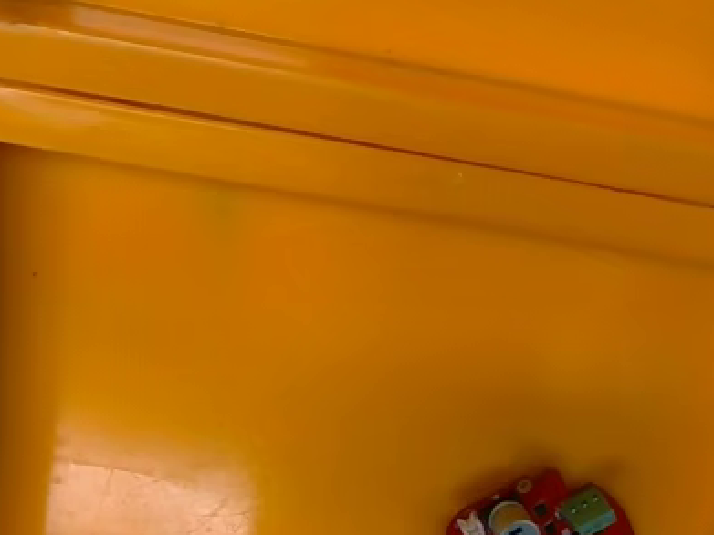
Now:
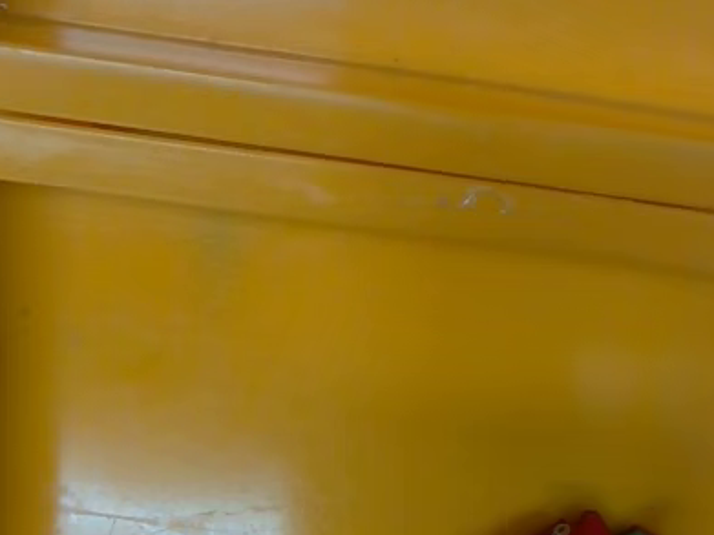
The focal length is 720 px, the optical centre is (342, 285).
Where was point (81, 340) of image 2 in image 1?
[87, 301]
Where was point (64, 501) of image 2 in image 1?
[65, 452]
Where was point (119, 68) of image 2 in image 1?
[148, 51]
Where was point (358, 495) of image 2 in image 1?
[340, 451]
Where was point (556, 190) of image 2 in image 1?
[531, 175]
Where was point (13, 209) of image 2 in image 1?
[27, 176]
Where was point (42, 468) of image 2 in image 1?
[45, 421]
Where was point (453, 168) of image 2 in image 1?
[443, 153]
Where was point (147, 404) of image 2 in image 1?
[146, 362]
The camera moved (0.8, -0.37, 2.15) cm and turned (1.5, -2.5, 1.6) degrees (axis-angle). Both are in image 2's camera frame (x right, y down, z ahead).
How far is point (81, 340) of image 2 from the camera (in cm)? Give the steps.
Same point in image 1: (87, 301)
Lens distortion: small
With the camera's turn undone = (87, 301) rotated by (-1.5, 2.5, -1.6) degrees = (122, 326)
Parallax in x = 122 − 81 = 41 px
Pixels from centre = 122 − 342 = -220 px
Depth = (focal length × move right − pixels from centre × move ahead) ÷ parallax = (720 × 0.8 − (-220) × 2.15) ÷ 41 = (576 − (-473)) ÷ 41 = 1049 ÷ 41 = 25.6 cm
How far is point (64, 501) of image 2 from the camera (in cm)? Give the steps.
Same point in image 1: (65, 452)
Lens distortion: small
With the camera's turn undone = (65, 452) rotated by (-1.5, 2.5, -1.6) degrees = (104, 476)
Parallax in x = 104 − 64 = 40 px
Pixels from centre = 104 − 342 = -238 px
Depth = (focal length × move right − pixels from centre × move ahead) ÷ parallax = (720 × 0.8 − (-238) × 2.15) ÷ 40 = (576 − (-511.7)) ÷ 40 = 1087.7 ÷ 40 = 27.2 cm
